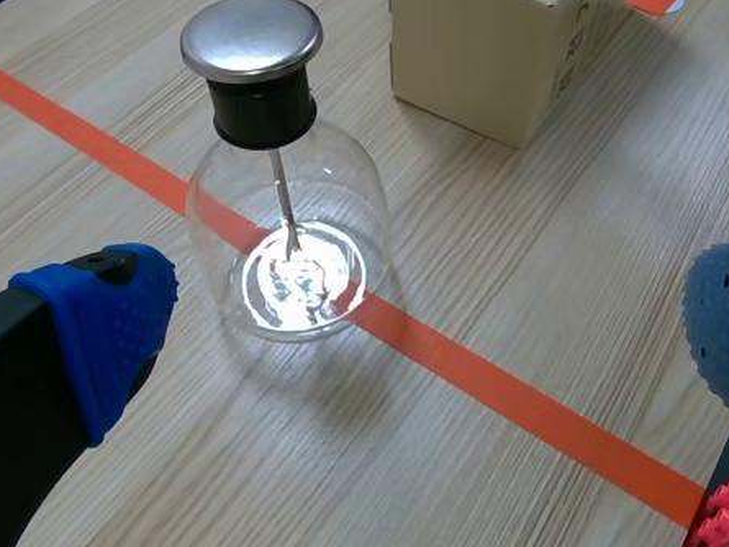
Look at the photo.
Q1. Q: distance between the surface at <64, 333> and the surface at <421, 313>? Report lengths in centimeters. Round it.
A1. 25

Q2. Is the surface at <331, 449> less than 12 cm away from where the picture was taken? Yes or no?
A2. no

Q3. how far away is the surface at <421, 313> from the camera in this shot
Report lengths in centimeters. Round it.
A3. 33

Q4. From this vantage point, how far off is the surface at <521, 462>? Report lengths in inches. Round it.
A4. 11

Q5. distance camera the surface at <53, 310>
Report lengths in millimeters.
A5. 85

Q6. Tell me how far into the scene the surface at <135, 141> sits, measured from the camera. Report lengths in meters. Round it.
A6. 0.41

